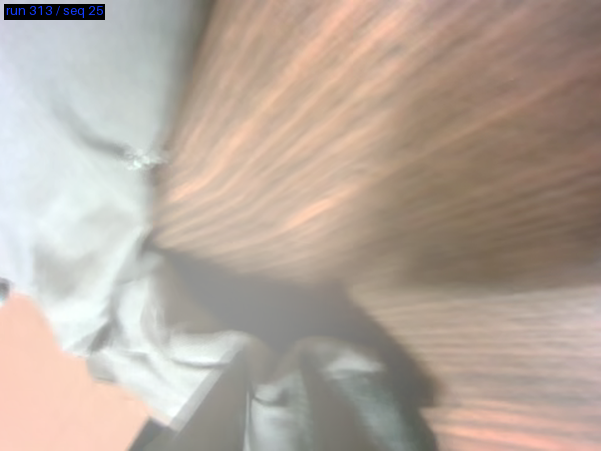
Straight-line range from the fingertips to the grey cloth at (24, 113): 4 in.
